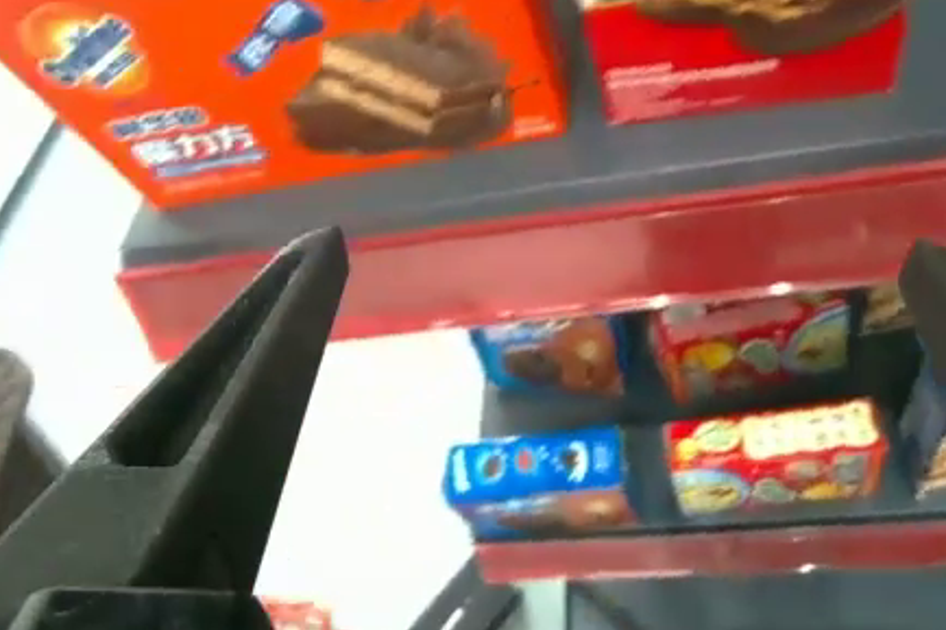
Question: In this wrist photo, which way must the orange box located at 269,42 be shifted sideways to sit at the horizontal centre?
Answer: Right.

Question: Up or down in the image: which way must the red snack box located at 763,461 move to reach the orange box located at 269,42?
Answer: Up.

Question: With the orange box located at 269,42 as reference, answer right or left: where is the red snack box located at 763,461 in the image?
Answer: Right.

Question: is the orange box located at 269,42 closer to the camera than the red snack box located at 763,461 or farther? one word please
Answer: Closer.

